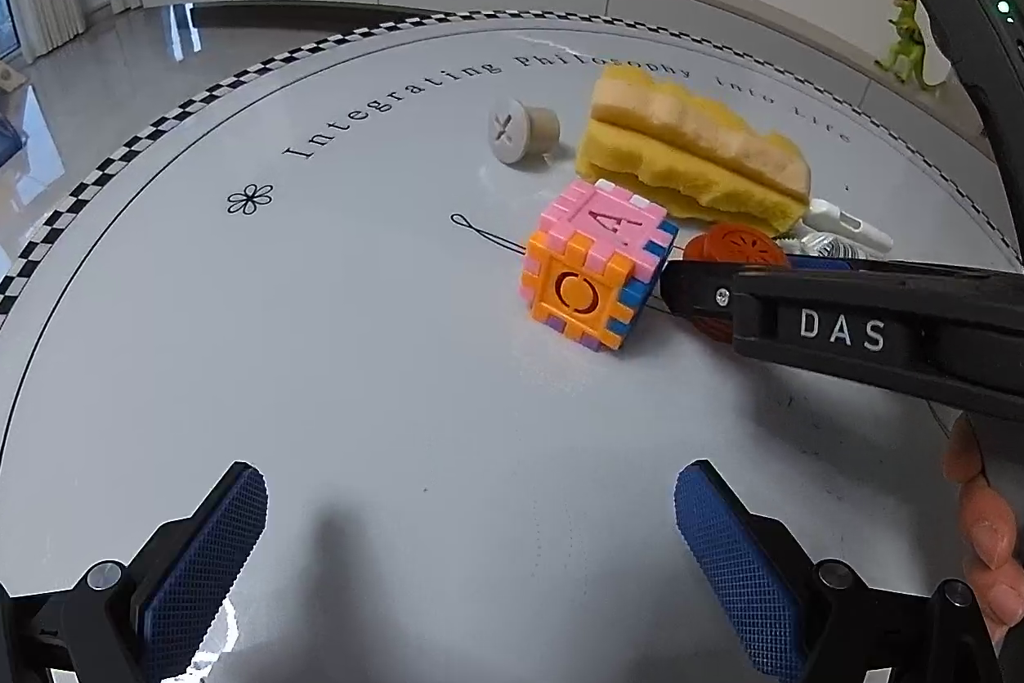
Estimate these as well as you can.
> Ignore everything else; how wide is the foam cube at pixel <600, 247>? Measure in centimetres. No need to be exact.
Best guess: 4 centimetres.
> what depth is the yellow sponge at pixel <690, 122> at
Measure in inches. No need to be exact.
The depth is 7 inches.
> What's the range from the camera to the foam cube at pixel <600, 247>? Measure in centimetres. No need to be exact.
It's roughly 15 centimetres from the lens.
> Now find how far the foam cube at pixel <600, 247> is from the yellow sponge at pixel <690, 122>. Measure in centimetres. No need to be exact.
Estimated: 9 centimetres.
